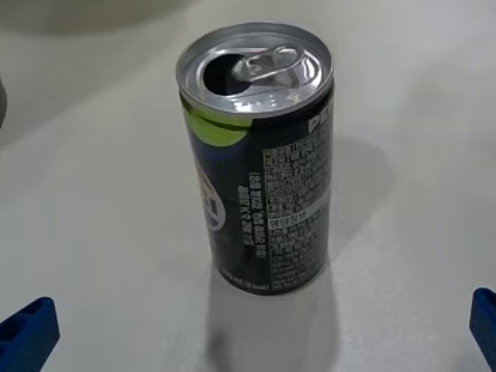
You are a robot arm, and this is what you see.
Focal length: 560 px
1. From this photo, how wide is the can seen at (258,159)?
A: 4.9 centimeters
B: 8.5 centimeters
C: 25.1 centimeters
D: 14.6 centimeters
A
